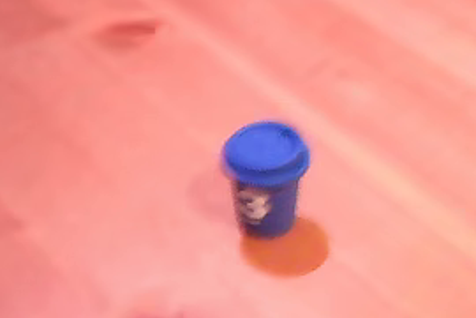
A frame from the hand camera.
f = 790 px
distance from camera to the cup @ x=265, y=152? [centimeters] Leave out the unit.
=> 31.9
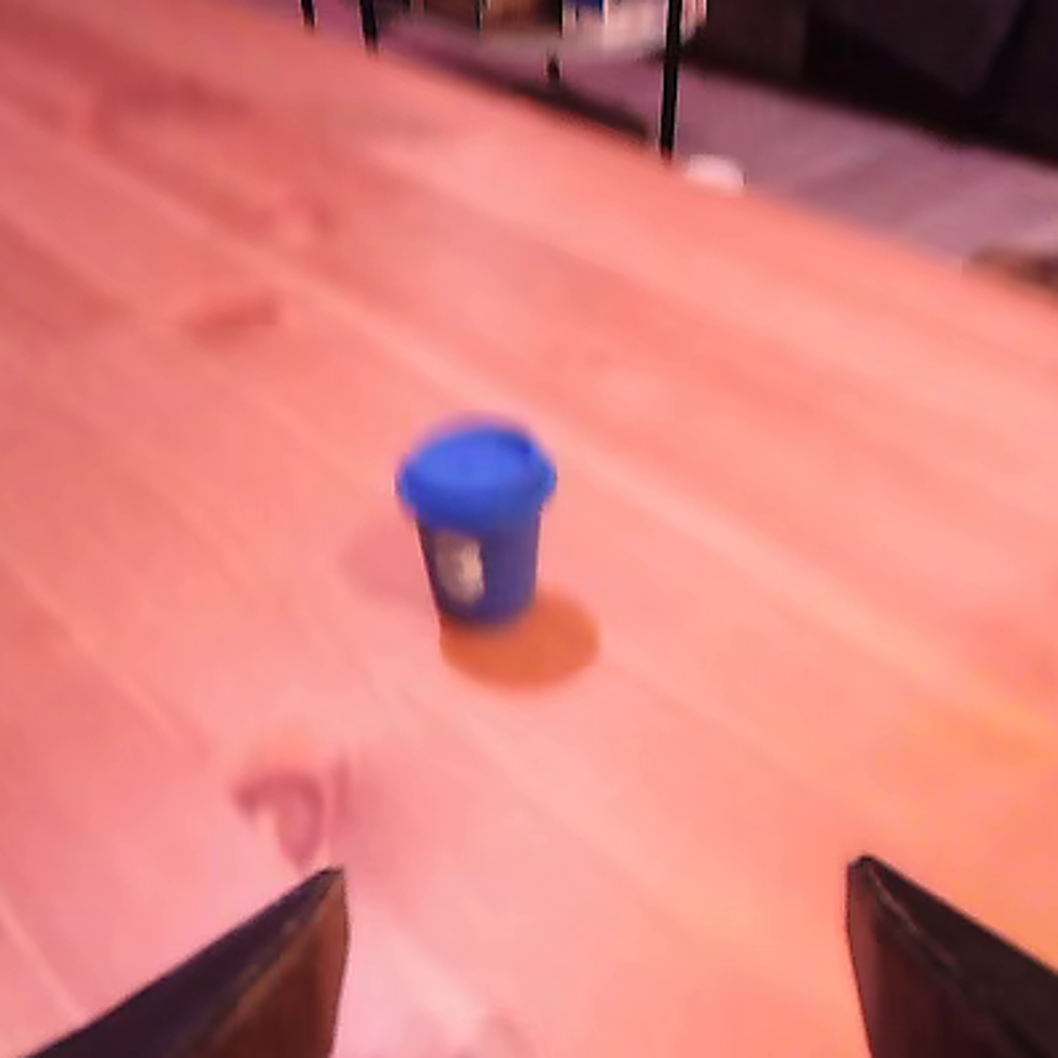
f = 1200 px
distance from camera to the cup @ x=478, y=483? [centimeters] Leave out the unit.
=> 26.3
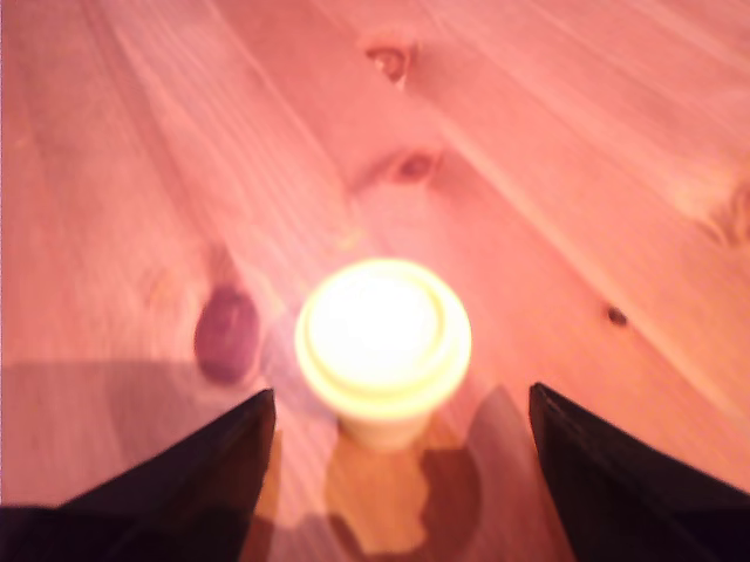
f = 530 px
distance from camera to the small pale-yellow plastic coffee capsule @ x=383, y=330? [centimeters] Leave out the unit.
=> 10.6
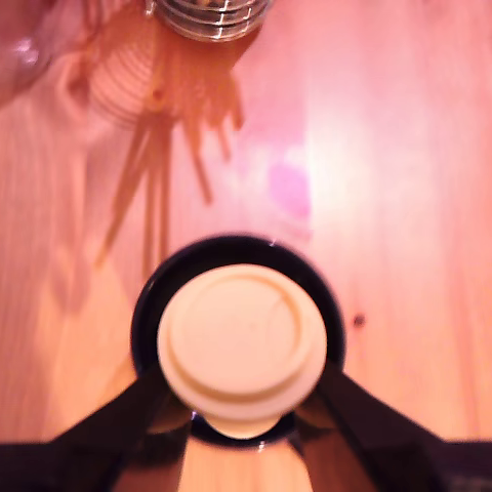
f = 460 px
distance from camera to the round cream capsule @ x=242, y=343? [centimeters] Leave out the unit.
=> 9.2
